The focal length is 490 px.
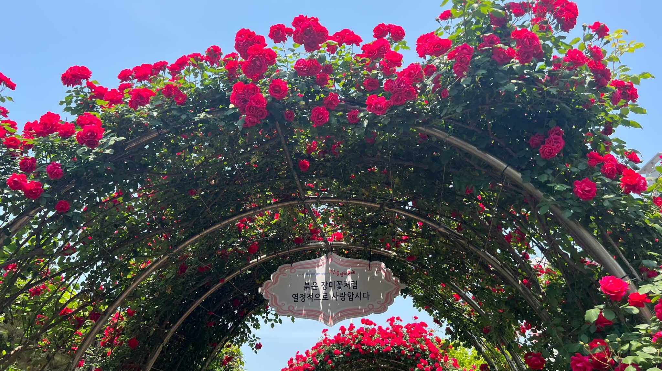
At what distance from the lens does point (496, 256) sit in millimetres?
3293

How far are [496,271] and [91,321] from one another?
327cm

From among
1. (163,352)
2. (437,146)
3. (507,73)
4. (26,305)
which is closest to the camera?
(507,73)

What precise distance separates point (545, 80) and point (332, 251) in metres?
2.81

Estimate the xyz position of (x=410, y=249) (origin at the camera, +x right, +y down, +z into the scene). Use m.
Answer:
(0.69, 0.56, 4.25)

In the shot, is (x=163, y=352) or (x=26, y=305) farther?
(x=163, y=352)

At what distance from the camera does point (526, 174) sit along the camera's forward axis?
7.77 feet

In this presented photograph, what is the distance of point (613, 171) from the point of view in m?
2.15

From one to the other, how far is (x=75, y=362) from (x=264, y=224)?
1.87 metres

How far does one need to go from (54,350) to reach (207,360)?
174cm

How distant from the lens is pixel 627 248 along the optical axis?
2258 mm

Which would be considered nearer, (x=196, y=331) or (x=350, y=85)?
(x=350, y=85)

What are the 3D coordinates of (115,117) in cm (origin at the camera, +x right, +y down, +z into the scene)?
(-120, -38, 273)

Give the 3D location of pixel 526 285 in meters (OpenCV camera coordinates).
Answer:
(1.29, 0.66, 3.21)

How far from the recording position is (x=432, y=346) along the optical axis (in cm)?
740

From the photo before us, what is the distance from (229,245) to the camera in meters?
4.34

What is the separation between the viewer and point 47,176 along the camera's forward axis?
2.62 meters

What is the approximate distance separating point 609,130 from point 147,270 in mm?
3140

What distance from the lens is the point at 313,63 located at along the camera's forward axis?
256cm

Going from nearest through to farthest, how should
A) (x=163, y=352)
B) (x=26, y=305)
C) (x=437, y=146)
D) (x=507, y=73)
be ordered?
(x=507, y=73), (x=437, y=146), (x=26, y=305), (x=163, y=352)

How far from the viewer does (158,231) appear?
139 inches

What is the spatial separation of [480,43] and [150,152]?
75.7 inches
